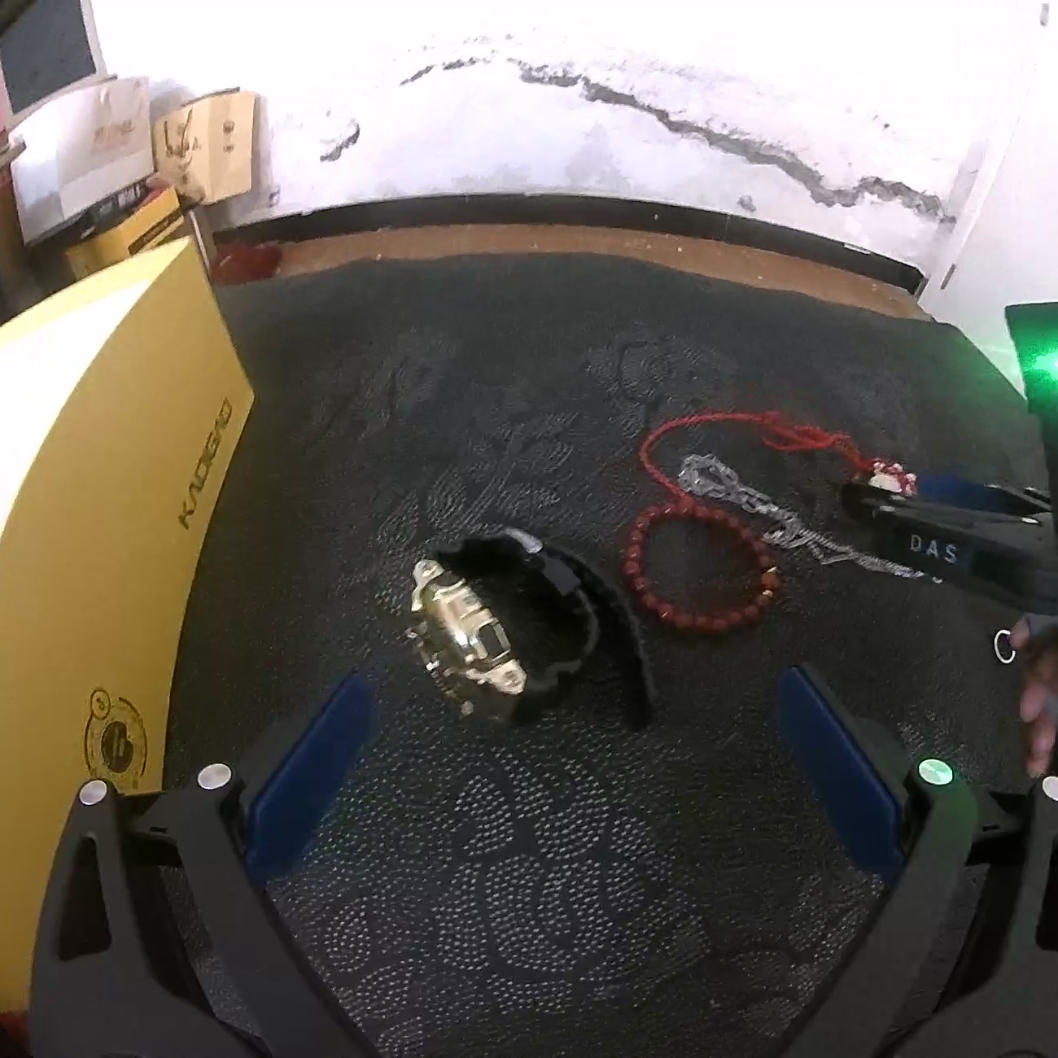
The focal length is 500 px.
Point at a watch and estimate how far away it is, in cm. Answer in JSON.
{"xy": [474, 662], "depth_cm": 13.6}
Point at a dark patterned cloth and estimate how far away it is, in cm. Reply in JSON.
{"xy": [574, 883], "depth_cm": 13.6}
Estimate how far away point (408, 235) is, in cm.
125.7
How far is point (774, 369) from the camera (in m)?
0.289
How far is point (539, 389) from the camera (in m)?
0.258
